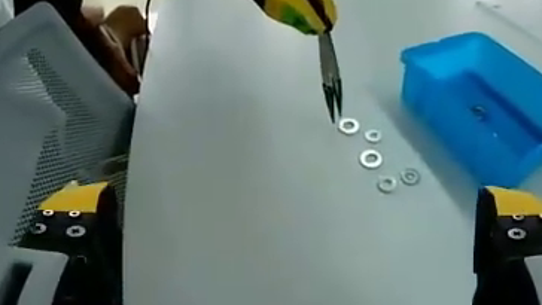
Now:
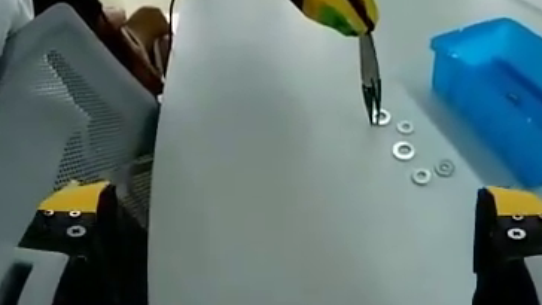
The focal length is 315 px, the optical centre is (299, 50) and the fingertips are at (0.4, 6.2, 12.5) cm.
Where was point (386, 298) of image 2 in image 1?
[353, 300]
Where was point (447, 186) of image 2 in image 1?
[412, 194]
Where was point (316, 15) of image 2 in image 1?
[277, 15]
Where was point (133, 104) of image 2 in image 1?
[109, 104]
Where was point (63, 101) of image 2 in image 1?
[41, 100]
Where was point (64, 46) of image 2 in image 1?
[44, 45]
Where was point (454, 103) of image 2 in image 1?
[423, 114]
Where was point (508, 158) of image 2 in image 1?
[474, 169]
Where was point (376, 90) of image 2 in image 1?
[337, 90]
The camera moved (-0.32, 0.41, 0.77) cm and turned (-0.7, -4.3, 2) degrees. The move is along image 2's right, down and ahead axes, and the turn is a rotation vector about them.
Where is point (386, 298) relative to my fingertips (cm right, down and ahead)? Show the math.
In image 1: (353, 300)
Lens distortion: too large to triangulate
Estimated depth: about 13.6 cm
Right of the camera: about 5.1 cm
Down from the camera: about 14.5 cm
Offset = (right, down, depth) - fingertips = (5.1, 14.5, 13.6) - (0.4, 6.2, 12.5) = (4.7, 8.3, 1.1) cm
Is that point where the fingertips would close? no
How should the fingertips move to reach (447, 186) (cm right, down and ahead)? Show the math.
In image 1: (412, 194)
Lens distortion: too large to triangulate
Estimated depth: about 19.8 cm
Right of the camera: about 10.9 cm
Down from the camera: about 10.1 cm
Offset = (right, down, depth) - fingertips = (10.9, 10.1, 19.8) - (0.4, 6.2, 12.5) = (10.5, 3.9, 7.3) cm
Is that point where the fingertips would close? no
